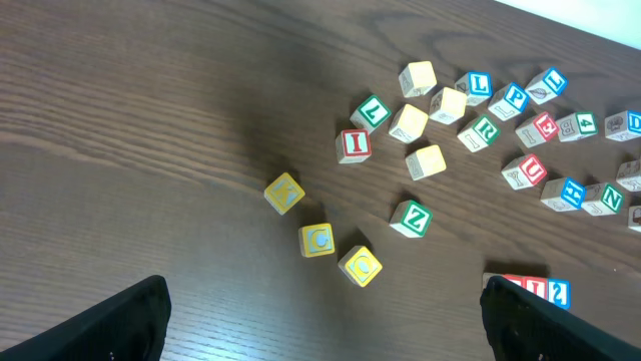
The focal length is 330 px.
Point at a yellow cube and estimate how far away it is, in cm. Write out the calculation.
Position in the image: (283, 192)
Edge pixels: (271, 204), (295, 182)
Apparent span = √((295 − 271)² + (204 − 182)²) = 33 px
Real span ≈ 3.2 cm
Distance from the camera = focal length × real span / apparent span = 330 × 3.2 / 33 = 32.0 cm
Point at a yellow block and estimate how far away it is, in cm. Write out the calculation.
Position in the image: (314, 235)
Edge pixels: (299, 242), (333, 237)
Apparent span = √((333 − 299)² + (242 − 237)²) = 34 px
Real span ≈ 3.4 cm
Distance from the camera = focal length × real span / apparent span = 330 × 3.4 / 34 = 33.0 cm
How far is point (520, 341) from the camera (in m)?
0.080
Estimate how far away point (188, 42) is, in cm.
36.7
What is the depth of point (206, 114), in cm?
35.5
